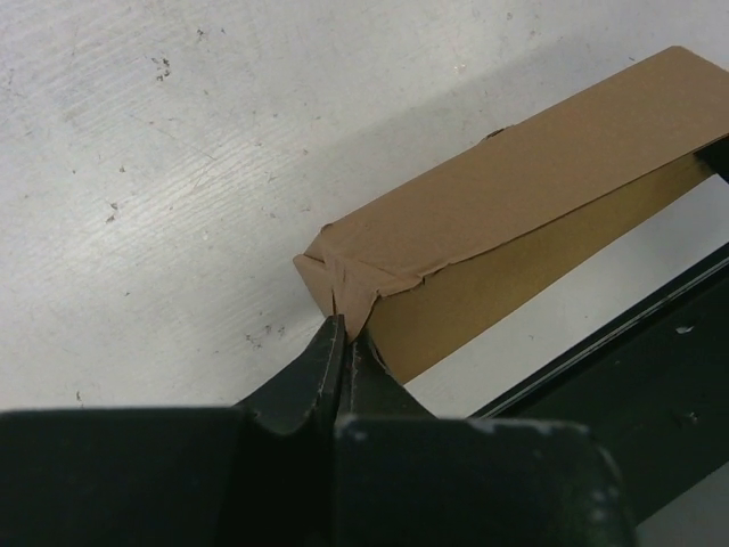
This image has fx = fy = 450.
### When you look at this picture and think about how far things are from the camera, which would you say is nearer, point (x=189, y=40) or point (x=553, y=55)?
Point (x=189, y=40) is in front.

### Compute the depth of point (x=109, y=283) in camera coordinates.
Estimated at 23.7 centimetres.

### Between point (x=373, y=460) and point (x=289, y=494), which is at greater depth?
It would be point (x=289, y=494).

### Where along the depth axis is point (x=396, y=427), counting from the camera?
Roughly 3.2 centimetres from the viewpoint.

### What's the 3D distance point (x=373, y=460) to point (x=553, y=55)?
Around 30.5 centimetres.

